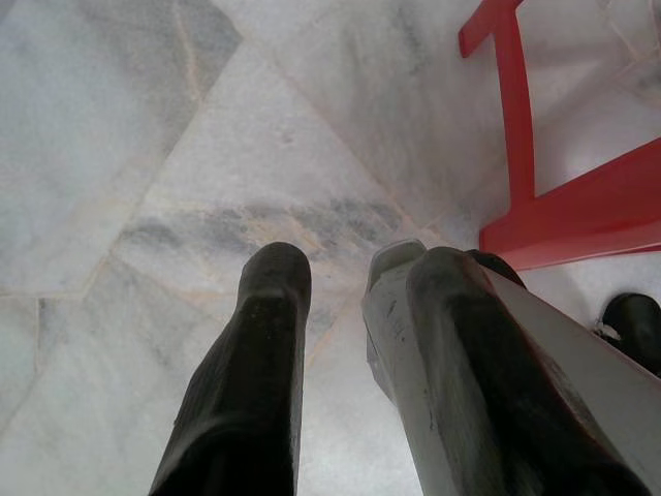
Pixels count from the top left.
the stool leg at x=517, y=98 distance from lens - 41 cm
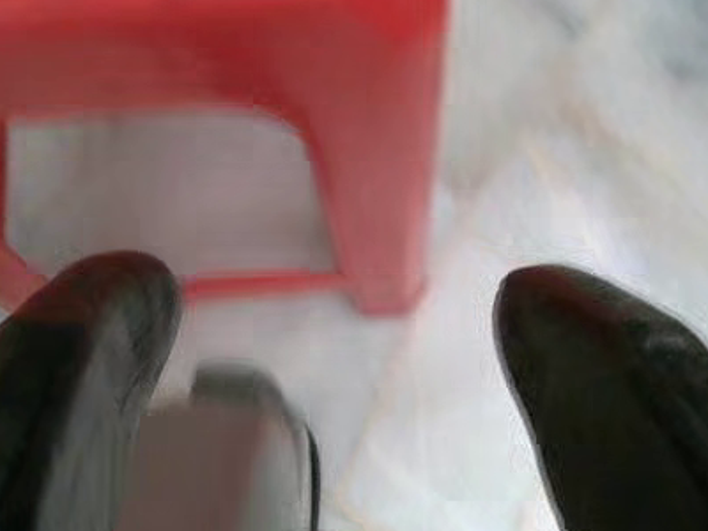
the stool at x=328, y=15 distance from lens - 19 cm
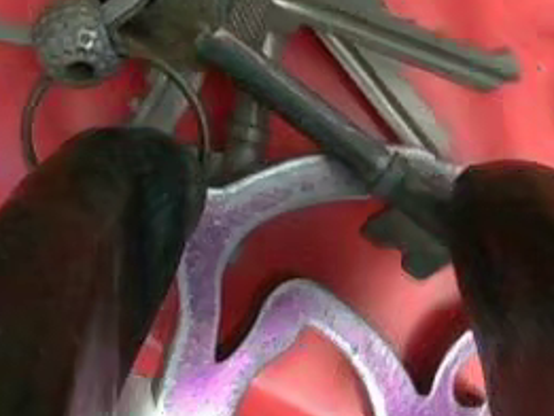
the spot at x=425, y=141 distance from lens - 11 cm
